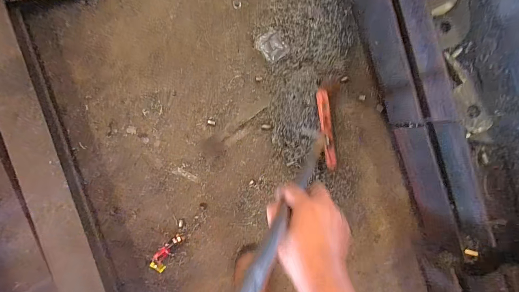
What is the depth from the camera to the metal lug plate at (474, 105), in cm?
63.8
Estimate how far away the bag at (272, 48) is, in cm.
85.8
